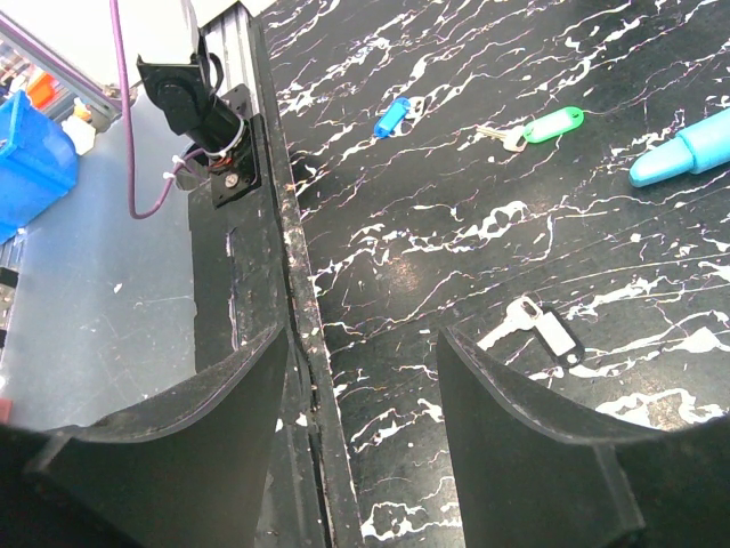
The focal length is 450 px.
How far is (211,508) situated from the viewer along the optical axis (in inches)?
3.13

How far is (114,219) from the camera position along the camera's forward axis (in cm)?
65.6

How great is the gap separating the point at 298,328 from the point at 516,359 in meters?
0.20

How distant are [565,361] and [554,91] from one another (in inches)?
9.42

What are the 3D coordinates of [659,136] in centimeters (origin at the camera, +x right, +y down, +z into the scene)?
(22.1, -10.7, 33.3)

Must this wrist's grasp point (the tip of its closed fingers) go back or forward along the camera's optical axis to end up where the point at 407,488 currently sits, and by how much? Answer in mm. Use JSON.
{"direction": "forward", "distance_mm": 169}

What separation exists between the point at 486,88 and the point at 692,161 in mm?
197

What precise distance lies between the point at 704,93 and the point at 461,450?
1.190 feet

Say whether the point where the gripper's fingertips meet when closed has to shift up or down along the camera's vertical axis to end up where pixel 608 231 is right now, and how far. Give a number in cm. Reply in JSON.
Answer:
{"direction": "up", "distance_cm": 5.4}

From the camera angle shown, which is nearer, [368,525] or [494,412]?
[494,412]

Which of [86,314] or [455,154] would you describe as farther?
[86,314]

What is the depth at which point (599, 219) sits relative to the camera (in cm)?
32.9

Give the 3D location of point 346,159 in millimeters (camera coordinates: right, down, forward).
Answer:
(-21, -127, 478)

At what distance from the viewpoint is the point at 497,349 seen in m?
0.33

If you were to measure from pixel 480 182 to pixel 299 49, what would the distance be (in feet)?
1.20

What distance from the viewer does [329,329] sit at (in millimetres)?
403

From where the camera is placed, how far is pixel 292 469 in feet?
1.21

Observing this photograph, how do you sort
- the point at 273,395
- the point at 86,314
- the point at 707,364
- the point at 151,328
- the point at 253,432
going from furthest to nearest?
the point at 86,314 → the point at 151,328 → the point at 707,364 → the point at 273,395 → the point at 253,432

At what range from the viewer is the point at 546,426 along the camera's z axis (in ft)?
0.23

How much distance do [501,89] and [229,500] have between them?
426 millimetres

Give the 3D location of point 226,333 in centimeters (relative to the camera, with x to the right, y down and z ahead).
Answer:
(-14.3, 5.7, 45.9)

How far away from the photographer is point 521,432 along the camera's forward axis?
0.07 metres

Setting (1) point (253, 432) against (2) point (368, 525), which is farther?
(2) point (368, 525)

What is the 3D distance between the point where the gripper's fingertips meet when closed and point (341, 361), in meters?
0.24

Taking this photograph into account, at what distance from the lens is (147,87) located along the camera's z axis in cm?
46.9

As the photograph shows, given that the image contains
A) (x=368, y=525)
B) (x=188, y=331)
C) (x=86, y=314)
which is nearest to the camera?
(x=368, y=525)

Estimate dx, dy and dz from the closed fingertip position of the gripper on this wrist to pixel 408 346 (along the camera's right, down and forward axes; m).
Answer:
(0.036, 0.035, 0.212)
